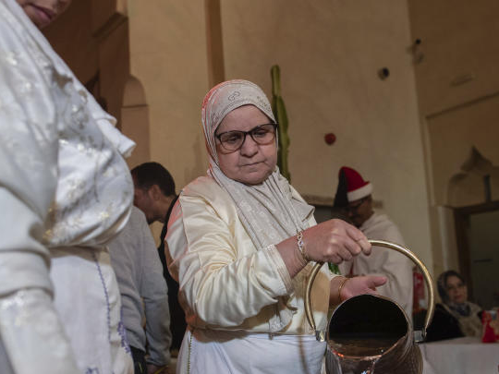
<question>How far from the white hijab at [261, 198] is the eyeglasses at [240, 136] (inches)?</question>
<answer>approx. 6.3 in</answer>
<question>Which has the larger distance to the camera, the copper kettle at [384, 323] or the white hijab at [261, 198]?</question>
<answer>the white hijab</answer>
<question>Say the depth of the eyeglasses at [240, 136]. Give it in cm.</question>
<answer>approx. 166.8 cm</answer>
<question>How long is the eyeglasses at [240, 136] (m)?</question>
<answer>approx. 0.142 m</answer>
